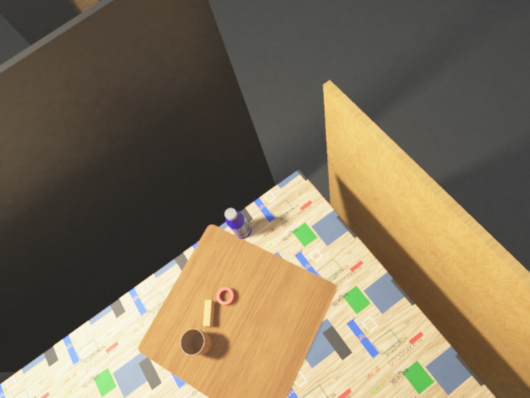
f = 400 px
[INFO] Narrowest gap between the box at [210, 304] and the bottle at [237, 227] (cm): 19.1
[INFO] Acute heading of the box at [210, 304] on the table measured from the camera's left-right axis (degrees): 89
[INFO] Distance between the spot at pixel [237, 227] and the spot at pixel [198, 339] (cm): 32.2
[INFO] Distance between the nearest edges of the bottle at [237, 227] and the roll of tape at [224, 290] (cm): 14.6
